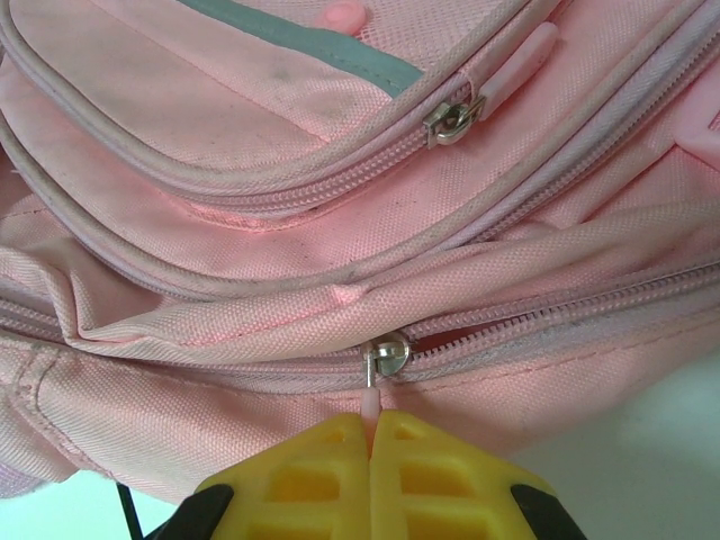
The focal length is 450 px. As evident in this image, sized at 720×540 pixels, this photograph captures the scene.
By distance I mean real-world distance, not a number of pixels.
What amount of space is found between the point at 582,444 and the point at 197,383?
104 mm

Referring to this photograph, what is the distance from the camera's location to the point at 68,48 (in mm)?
162

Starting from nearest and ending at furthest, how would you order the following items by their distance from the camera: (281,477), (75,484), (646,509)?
1. (281,477)
2. (646,509)
3. (75,484)

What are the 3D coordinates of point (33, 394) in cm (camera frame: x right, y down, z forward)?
(-8.9, 3.2, 11.9)

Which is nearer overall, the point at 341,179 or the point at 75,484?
the point at 341,179

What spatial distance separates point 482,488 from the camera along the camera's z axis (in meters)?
0.063

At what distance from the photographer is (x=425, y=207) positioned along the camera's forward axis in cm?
12.0

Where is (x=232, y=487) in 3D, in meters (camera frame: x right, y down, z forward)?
(-0.018, 0.031, 0.064)

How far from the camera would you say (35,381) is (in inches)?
4.73

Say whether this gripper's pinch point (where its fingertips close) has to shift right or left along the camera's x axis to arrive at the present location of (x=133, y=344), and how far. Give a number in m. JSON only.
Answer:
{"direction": "left", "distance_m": 0.059}

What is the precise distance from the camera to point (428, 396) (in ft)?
0.362

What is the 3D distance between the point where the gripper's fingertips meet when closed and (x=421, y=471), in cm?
2.4

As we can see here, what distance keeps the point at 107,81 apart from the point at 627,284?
0.583ft

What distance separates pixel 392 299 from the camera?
0.104m

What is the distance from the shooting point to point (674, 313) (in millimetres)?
109

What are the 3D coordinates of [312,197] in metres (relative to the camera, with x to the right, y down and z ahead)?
(-0.014, -0.022, 0.127)

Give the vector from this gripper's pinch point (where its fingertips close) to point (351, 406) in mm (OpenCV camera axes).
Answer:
(-4, -1, 19)

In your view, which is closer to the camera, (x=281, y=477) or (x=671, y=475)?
(x=281, y=477)

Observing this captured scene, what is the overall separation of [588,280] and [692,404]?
0.045 meters

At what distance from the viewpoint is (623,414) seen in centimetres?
11.7

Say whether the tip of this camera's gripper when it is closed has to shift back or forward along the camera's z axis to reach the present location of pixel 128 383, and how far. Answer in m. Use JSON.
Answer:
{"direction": "forward", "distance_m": 0.025}

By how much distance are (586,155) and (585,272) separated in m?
0.034

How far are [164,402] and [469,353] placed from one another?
0.078 m

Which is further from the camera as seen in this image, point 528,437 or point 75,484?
point 75,484

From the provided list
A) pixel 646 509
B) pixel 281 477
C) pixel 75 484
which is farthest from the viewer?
pixel 75 484

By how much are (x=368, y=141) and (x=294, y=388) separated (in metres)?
0.069

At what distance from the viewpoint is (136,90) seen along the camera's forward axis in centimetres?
15.4
